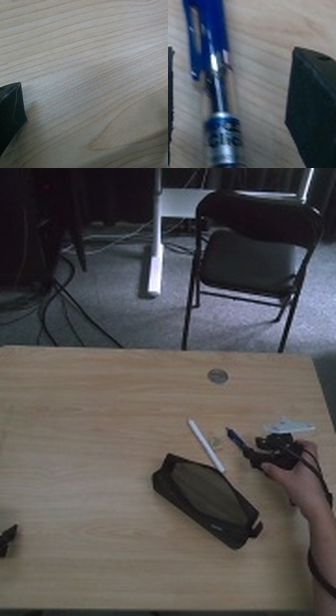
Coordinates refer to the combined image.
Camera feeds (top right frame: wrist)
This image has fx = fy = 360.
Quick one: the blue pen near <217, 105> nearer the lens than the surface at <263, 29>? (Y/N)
Y

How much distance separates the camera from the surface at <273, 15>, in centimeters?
Approx. 14.3 cm

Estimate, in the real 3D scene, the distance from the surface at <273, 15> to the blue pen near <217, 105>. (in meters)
Approx. 0.048 m

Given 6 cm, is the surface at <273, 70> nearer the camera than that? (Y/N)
N

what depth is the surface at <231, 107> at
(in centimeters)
Approx. 11.4 cm

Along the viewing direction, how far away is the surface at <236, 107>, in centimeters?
Approx. 11.6 cm

